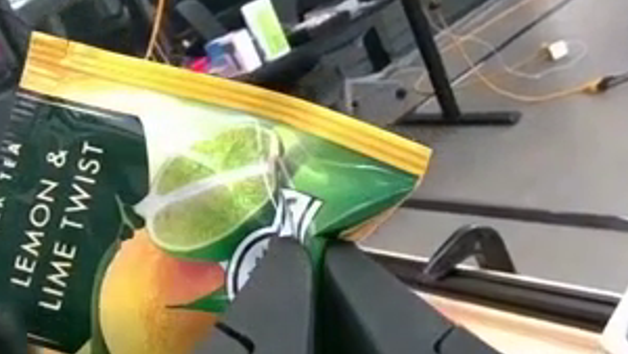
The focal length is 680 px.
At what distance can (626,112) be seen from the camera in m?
2.779

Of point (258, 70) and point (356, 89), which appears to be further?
point (356, 89)

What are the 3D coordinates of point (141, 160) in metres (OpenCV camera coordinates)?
(-0.029, -0.003, 0.112)

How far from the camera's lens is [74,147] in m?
0.114

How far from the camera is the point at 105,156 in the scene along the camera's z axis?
113mm

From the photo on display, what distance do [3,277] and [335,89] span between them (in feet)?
14.331

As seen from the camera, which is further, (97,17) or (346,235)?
(97,17)

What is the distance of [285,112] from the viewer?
4.45 inches

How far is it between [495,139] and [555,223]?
802mm

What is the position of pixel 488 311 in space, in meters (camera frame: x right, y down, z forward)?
(0.140, 0.108, 0.565)

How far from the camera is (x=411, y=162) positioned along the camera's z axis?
0.109m

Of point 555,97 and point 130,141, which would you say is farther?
point 555,97

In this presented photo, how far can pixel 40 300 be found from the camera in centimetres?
11.2

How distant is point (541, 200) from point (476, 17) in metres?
2.742

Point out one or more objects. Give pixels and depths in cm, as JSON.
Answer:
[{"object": "yellow-green tea sachet", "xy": [183, 210], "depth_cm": 11.0}]

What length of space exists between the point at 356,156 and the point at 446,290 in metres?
0.510

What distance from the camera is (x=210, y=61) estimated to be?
2456mm

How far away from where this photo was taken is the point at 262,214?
10.8 cm
